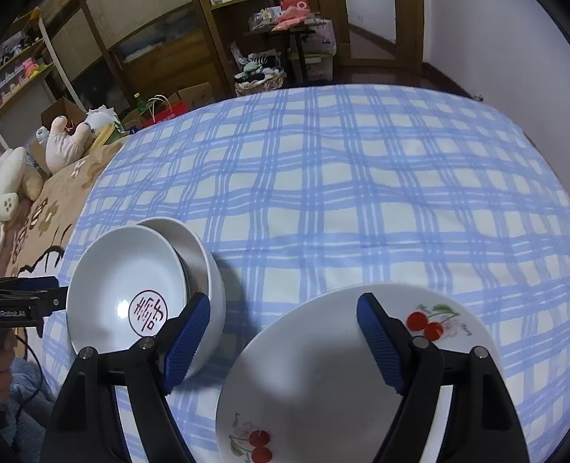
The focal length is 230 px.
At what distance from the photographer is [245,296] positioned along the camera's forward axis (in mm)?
176

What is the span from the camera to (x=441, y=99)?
28.3 cm

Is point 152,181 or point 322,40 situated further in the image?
point 322,40

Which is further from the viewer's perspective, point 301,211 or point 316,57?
point 316,57

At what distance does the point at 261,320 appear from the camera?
0.164 metres

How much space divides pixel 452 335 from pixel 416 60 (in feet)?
7.145

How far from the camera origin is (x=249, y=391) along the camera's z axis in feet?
0.386

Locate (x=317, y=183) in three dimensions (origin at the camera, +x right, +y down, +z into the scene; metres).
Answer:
(0.031, -0.046, 0.219)

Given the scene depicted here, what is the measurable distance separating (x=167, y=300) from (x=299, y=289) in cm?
10.3

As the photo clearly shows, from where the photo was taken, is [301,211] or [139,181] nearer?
[301,211]

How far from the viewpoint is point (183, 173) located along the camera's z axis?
285 millimetres

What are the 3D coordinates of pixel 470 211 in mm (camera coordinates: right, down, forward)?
(179, -20, 168)

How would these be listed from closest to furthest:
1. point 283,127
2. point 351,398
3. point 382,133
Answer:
point 351,398 → point 382,133 → point 283,127

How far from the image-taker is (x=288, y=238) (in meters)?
0.192

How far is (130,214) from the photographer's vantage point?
0.869 feet

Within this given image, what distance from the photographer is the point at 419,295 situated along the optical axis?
11.8 cm

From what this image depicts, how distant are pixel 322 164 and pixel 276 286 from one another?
13.4 cm

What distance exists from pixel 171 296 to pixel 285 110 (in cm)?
29.3

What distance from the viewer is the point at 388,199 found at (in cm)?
18.7

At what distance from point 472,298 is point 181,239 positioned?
226 mm

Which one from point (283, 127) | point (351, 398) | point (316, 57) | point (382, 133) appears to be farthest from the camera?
point (316, 57)

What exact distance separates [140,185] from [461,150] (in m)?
0.450

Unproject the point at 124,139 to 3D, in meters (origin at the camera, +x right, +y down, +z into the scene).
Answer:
(-0.387, -0.224, 0.424)
